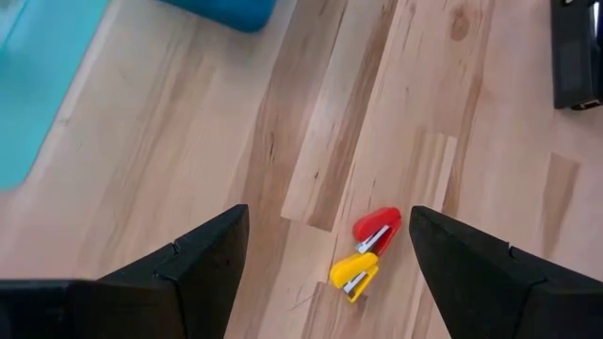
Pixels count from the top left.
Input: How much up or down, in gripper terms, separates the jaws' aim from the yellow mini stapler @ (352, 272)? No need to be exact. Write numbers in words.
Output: four inches down
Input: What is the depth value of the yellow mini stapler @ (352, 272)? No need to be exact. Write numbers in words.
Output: nine inches
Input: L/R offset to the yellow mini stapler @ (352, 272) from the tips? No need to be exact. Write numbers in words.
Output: one inch to the right
